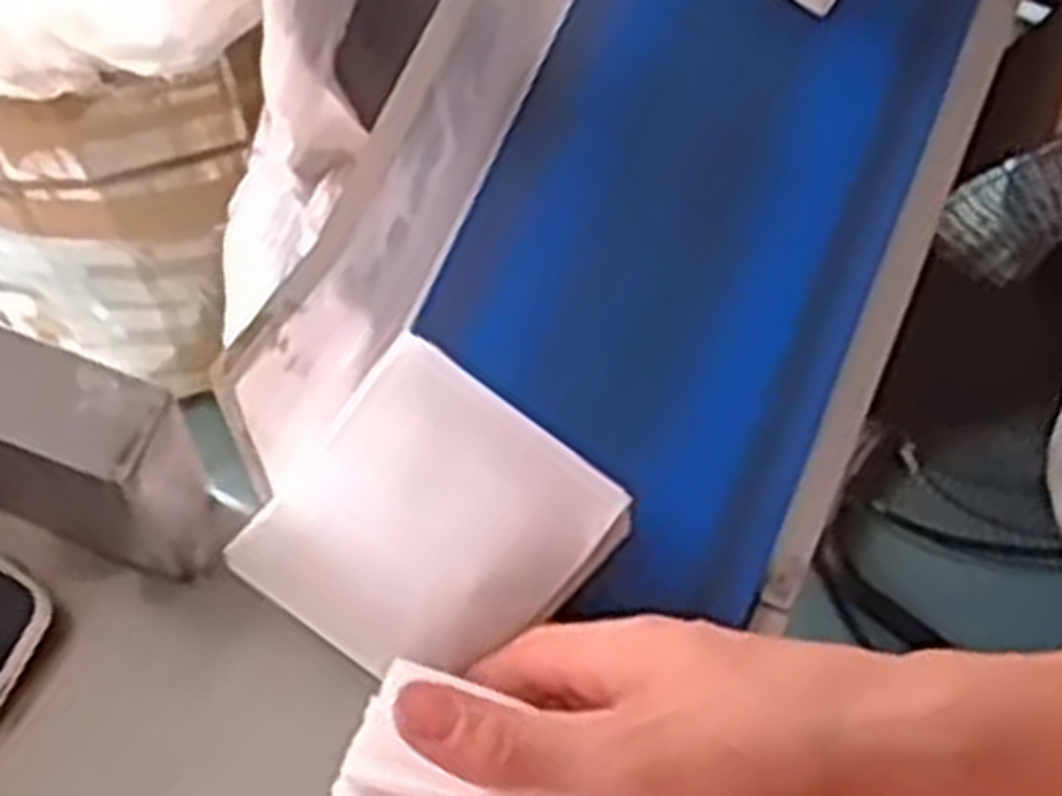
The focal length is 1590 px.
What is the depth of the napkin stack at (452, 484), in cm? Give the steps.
Opposite edges: (529, 418), (337, 652)
Physical span ≈ 9.5 cm
Span in pixels = √((529 - 337)² + (652 - 418)²) = 303 px
Depth = focal length × physical span / span in pixels = 1590 × 9.5 / 303 = 49.9 cm
